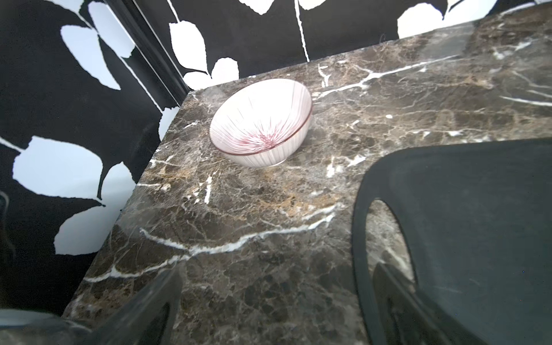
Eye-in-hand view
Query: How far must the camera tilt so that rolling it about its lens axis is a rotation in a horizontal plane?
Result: Around 40 degrees.
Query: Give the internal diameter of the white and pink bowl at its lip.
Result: Around 107 mm.
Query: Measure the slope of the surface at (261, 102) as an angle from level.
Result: Around 53 degrees.
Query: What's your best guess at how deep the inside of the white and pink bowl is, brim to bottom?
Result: Around 45 mm.
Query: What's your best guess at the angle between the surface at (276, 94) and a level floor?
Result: Around 58 degrees.
